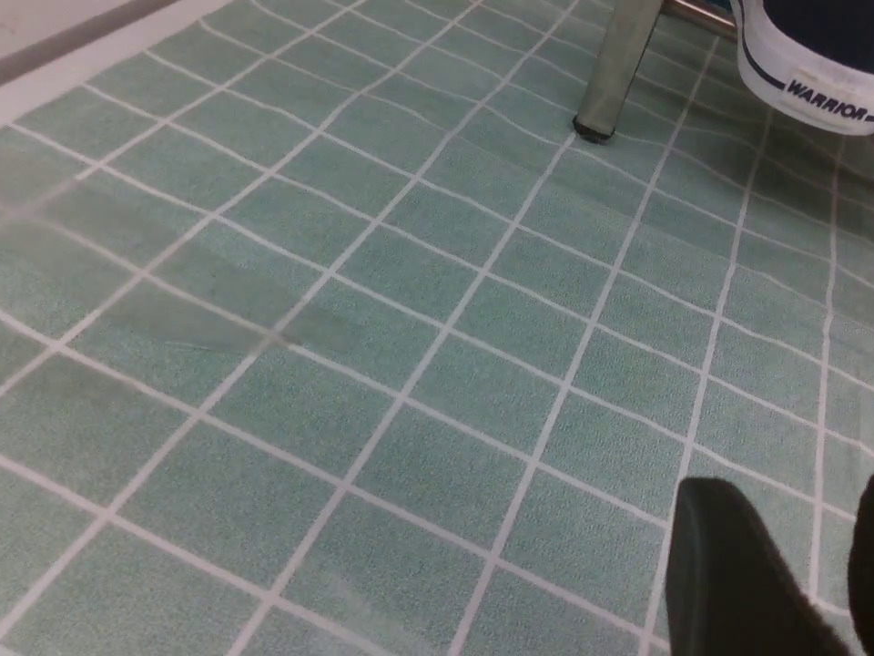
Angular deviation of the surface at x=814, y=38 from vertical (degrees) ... 21
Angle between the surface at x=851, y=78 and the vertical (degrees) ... 19
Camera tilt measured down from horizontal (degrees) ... 43
